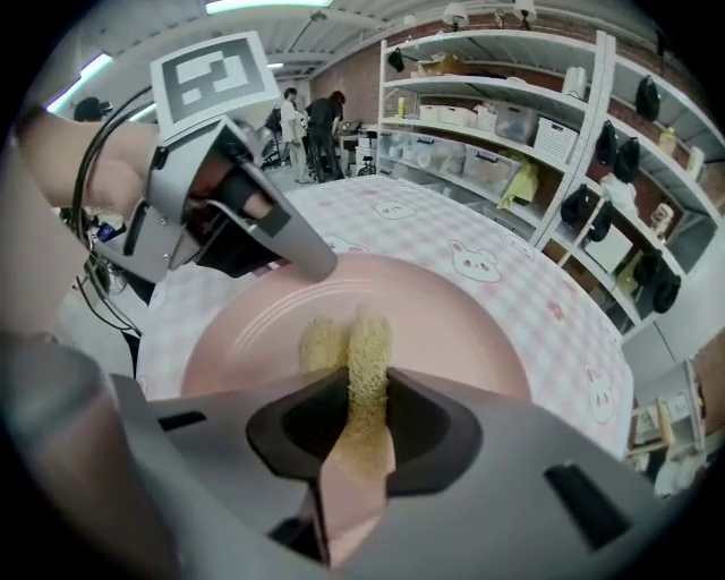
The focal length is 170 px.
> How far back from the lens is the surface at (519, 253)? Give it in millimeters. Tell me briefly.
Roughly 248mm.
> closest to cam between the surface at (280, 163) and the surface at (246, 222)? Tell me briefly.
It's the surface at (246, 222).
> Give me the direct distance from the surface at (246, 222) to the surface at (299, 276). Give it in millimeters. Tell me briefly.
My estimate is 71mm.
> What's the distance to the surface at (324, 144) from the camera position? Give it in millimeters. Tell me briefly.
Close to 2249mm.
